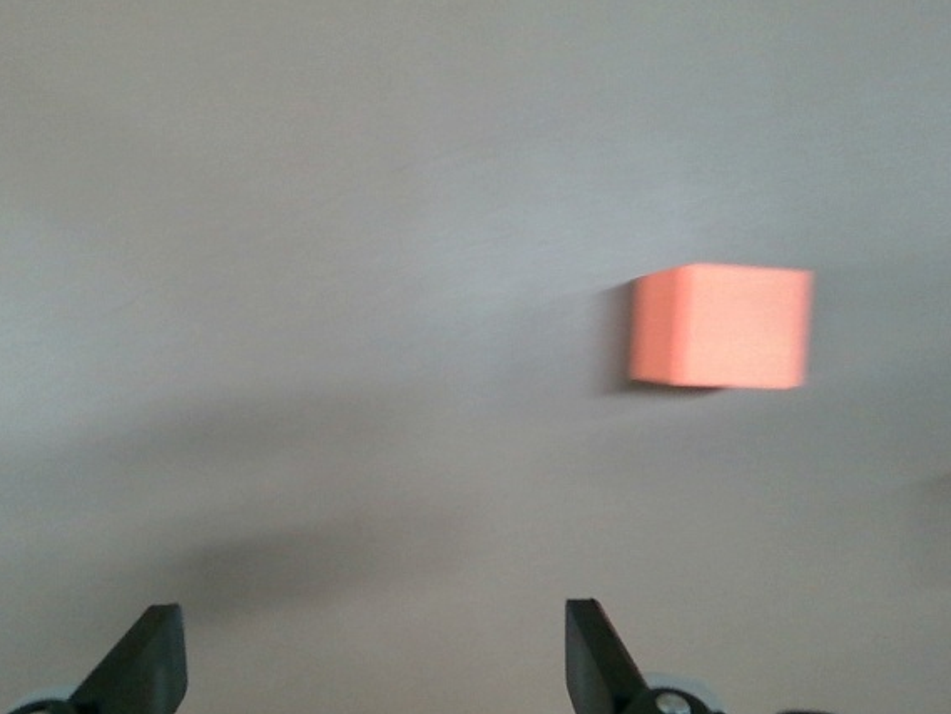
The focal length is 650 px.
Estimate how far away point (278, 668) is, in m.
0.38
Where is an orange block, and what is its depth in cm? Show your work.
Position in the image: (716, 328)
Edge pixels: (624, 321), (809, 333)
Size in the image = sqrt((809 - 624)^2 + (333 - 321)^2) = 185 px
True size: about 9.4 cm
Distance = focal length * true size / size in the image = 650 * 9.4 / 185 = 33.0 cm
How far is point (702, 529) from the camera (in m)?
0.38
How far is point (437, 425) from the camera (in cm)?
37.2
